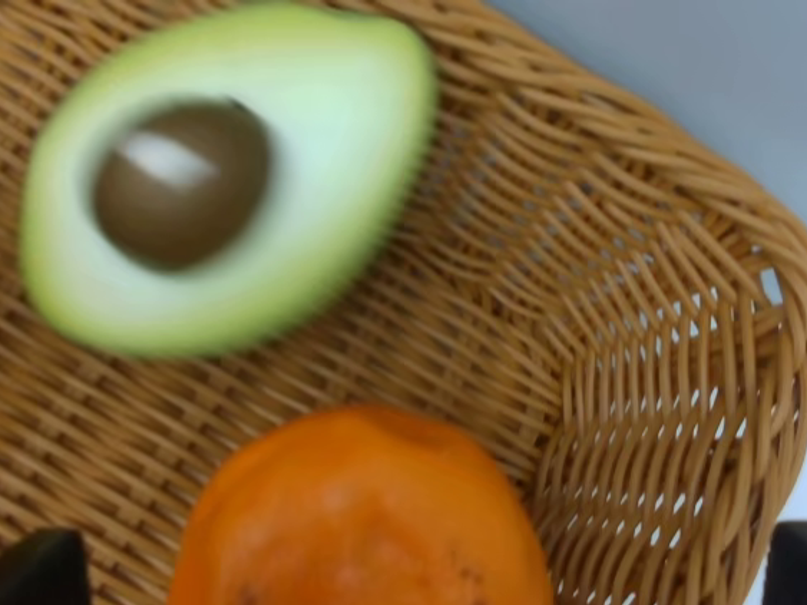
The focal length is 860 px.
Q: Give the horizontal offset in the image from the fingertips to the avocado near 221,175. In inches, please.
A: 1.5 inches left
Q: How far forward of the tool tip is the avocado near 221,175, along the tool axis in inches?
A: About 2.5 inches
